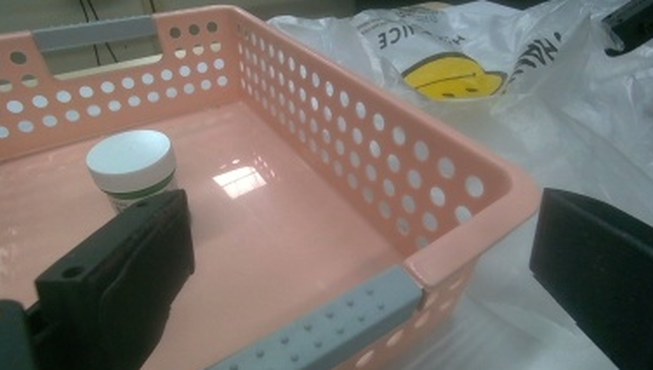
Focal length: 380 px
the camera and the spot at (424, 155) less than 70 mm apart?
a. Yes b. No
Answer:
b
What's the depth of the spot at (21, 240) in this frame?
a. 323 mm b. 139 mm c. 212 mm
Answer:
c
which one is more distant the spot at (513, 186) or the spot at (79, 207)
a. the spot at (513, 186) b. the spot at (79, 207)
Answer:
b
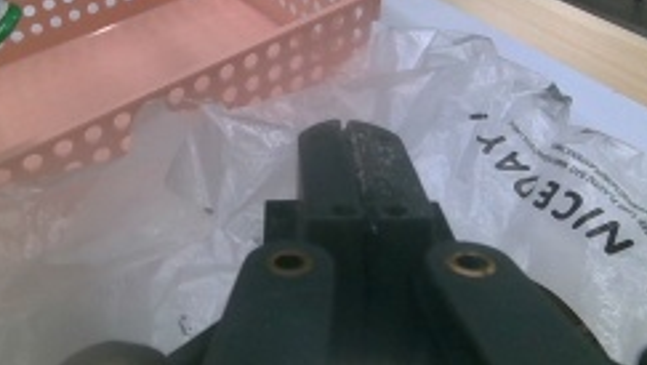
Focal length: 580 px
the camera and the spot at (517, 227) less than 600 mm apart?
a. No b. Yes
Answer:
b
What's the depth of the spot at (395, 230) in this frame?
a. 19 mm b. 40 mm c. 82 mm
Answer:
c
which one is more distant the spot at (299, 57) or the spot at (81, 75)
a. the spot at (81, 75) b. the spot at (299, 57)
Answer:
a
